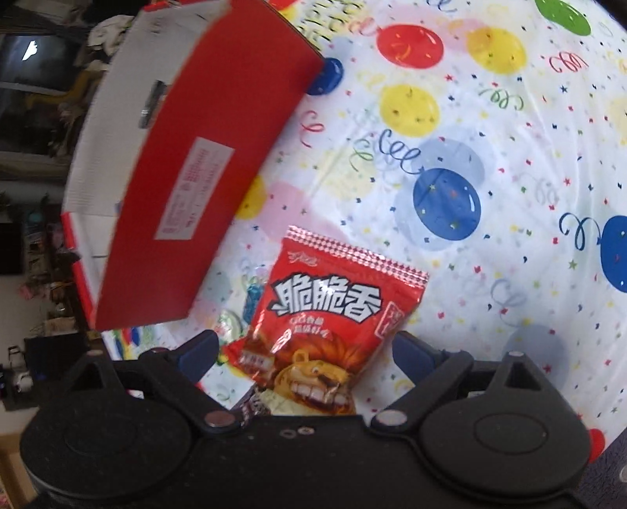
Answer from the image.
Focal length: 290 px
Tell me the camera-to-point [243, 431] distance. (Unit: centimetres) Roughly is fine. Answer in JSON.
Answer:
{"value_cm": 5}
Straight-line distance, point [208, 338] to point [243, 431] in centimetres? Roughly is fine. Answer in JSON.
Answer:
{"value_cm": 7}
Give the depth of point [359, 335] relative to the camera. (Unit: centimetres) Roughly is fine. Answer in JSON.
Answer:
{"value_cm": 16}
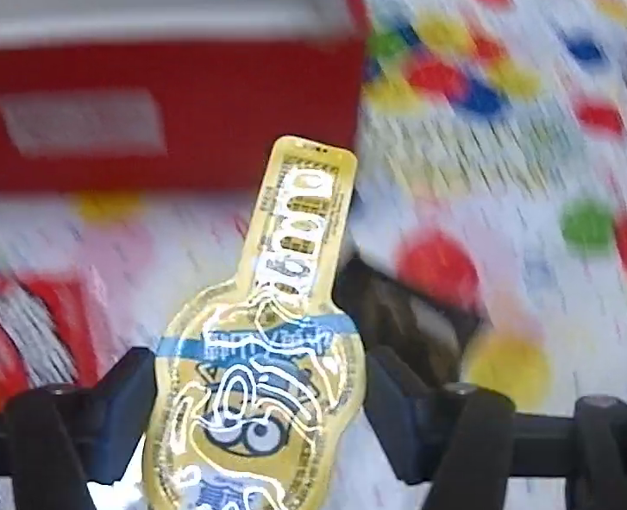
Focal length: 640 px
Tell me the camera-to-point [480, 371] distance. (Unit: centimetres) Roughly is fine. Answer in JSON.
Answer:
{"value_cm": 28}
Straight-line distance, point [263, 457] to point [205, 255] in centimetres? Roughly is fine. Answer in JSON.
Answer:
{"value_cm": 20}
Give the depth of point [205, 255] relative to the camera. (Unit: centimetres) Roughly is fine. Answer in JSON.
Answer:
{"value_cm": 32}
